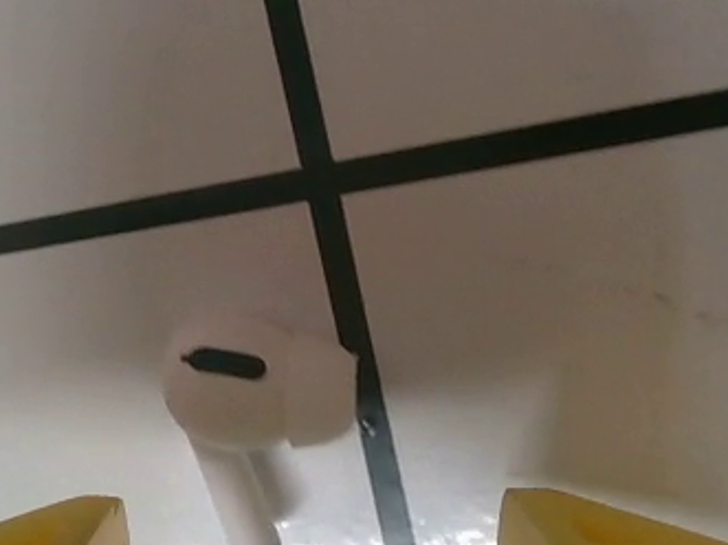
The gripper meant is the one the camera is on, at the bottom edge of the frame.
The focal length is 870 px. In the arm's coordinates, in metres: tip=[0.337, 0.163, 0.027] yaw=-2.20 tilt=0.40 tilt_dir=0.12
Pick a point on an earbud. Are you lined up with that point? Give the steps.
Earbud: at (254, 394)
Where the gripper would land: (346, 473)
Offset right in the picture ≈ -0.010 m
Offset up in the picture ≈ 0.011 m
Picture right, in the arm's axes = (cos(yaw), sin(yaw)) = (cos(-2.20), sin(-2.20)) = (-0.589, -0.808)
Picture up, in the arm's axes = (-sin(yaw), cos(yaw)) = (0.808, -0.589)
Move = offset right · picture right + offset up · picture up = -0.010 · (-0.589, -0.808) + 0.011 · (0.808, -0.589) = (0.015, 0.002) m
New position = tip + move = (0.337, 0.163) + (0.015, 0.002) = (0.352, 0.165) m
Distance to move = √(0.015² + 0.002²) = 0.015 m
Lined up (within 0.02 m)? 0.015 < 0.02, so yes
